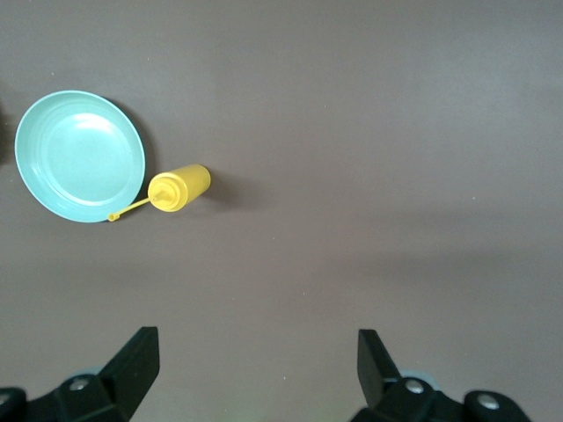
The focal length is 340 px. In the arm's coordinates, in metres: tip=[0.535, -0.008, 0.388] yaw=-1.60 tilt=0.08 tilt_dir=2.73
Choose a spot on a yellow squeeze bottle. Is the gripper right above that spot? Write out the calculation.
Yellow squeeze bottle: pixel (172, 189)
Where the gripper would land: (282, 203)
Offset right in the image ≈ -0.121 m
Offset up in the image ≈ 0.042 m
Image right, in the arm's axes = (cos(yaw), sin(yaw)) = (cos(-1.60), sin(-1.60)) = (-0.029, -1.000)
Image up, in the arm's axes = (-sin(yaw), cos(yaw)) = (1.000, -0.029)
Move = offset right × image right + offset up × image up = -0.121 × (-0.029, -1.000) + 0.042 × (1.000, -0.029) = (0.046, 0.120) m
New position = tip + move = (0.535, -0.008) + (0.046, 0.120) = (0.581, 0.112) m
Distance to move = √(0.046² + 0.120²) = 0.129 m
Lined up (within 0.02 m)? 0.129 ≥ 0.02, so no
